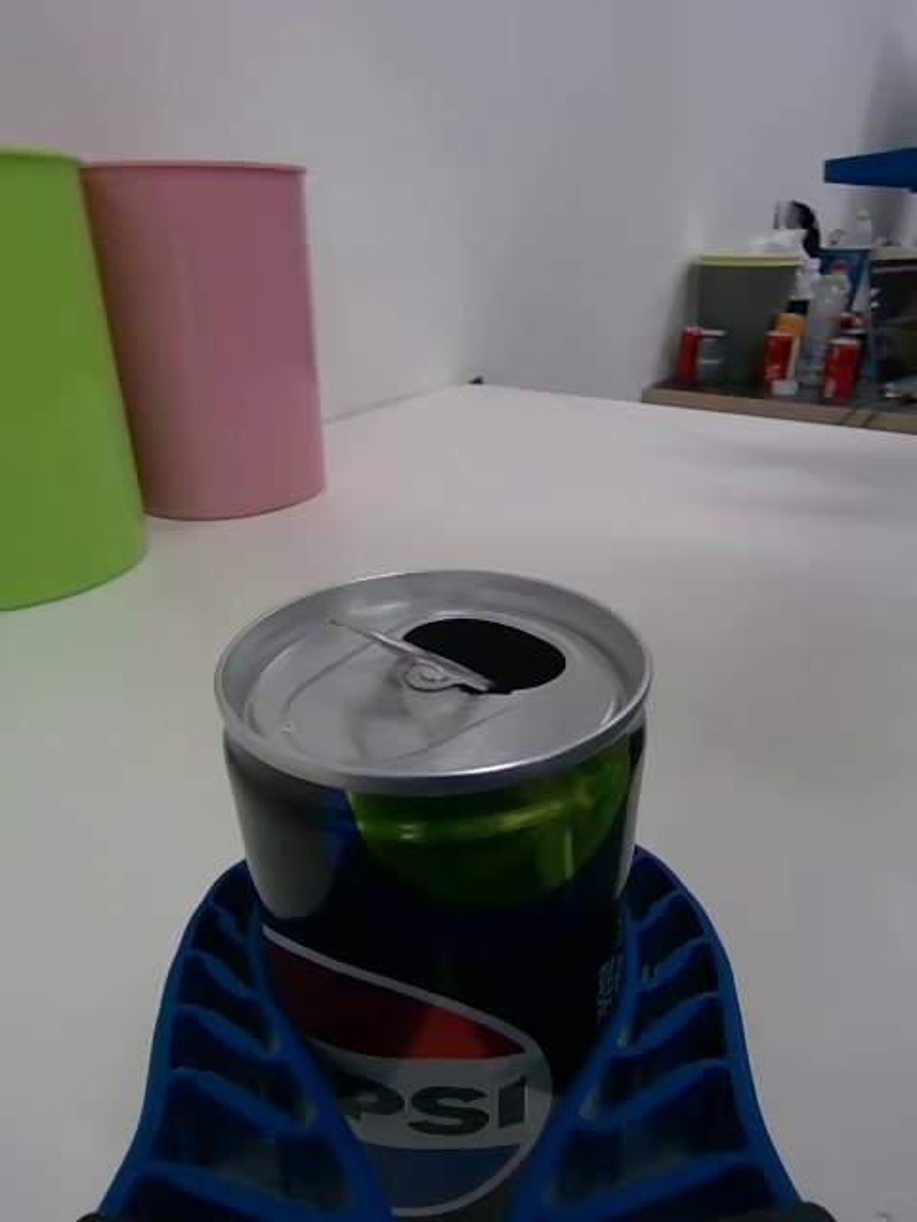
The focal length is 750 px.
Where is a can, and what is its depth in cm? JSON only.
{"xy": [841, 363], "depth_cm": 140.3}
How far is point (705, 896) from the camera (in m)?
0.231
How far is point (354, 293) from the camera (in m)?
0.767
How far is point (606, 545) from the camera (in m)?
0.485
